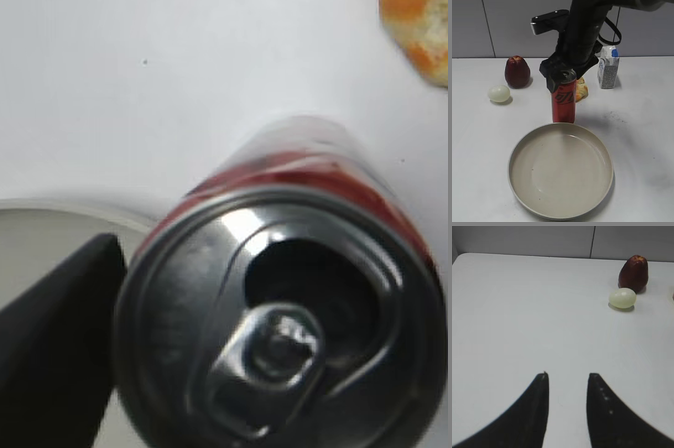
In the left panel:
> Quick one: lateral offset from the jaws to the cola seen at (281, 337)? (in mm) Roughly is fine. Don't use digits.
Four millimetres left.
